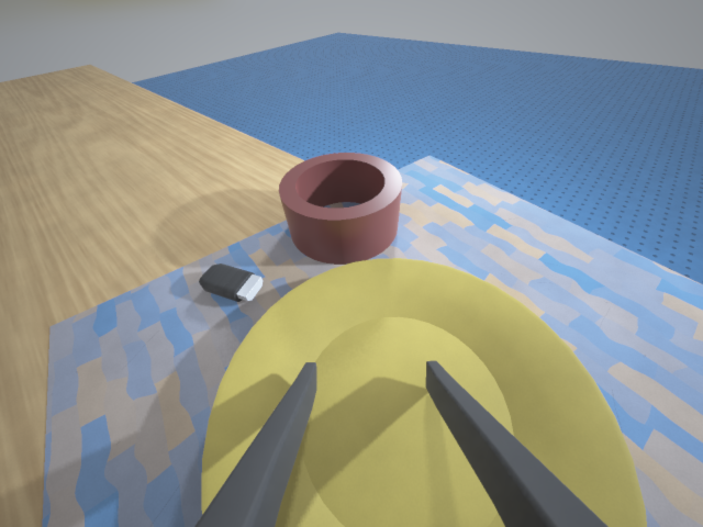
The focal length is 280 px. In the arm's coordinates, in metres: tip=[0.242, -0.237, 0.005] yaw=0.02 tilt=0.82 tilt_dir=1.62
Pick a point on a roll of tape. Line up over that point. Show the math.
Roll of tape: pixel (343, 225)
Spot straight below the gripper: (371, 381)
Gap right in the picture ≈ -0.015 m
Gap up in the picture ≈ 0.098 m
Picture right, in the arm's axes = (cos(yaw), sin(yaw)) = (cos(0.02), sin(0.02)) = (1.000, 0.020)
Picture up, in the arm's axes = (-sin(yaw), cos(yaw)) = (-0.020, 1.000)
Move = gap right × picture right + gap up × picture up = -0.015 × (1.000, 0.020) + 0.098 × (-0.020, 1.000) = (-0.017, 0.098) m
Target = tip + move = (0.242, -0.237) + (-0.017, 0.098) = (0.225, -0.139) m
Length of the move = √((-0.017)² + 0.098²) = 0.099 m
Lined up to begin with (within 0.02 m)? 0.099 ≥ 0.02, so no
